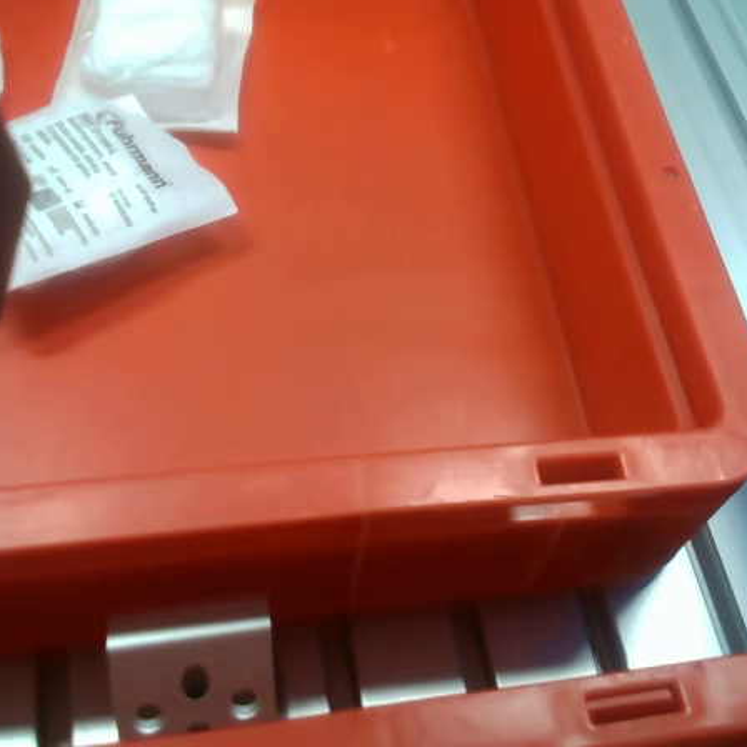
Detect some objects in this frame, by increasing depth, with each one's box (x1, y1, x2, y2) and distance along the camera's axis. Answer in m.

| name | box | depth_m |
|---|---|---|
| metal bracket | [107, 600, 277, 740] | 0.260 |
| white medical packet | [8, 97, 237, 288] | 0.340 |

